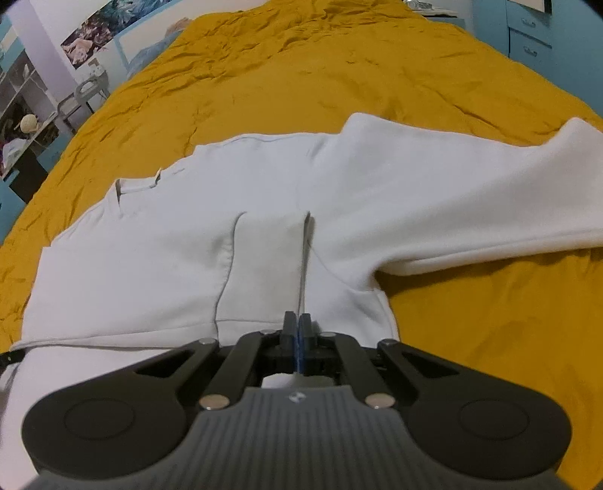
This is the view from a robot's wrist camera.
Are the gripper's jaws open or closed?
Closed, or very nearly so

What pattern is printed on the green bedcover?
The bedcover is mustard yellow and plain, not green or patterned.

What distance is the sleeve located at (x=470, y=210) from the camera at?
The sleeve located at (x=470, y=210) sits about 14.6 cm away.

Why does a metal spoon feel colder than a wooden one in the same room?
Metal conducts heat away from your hand faster than wood does.

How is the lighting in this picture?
The light is soft and fairly even, with only gentle shadows around the folds of the fabric.

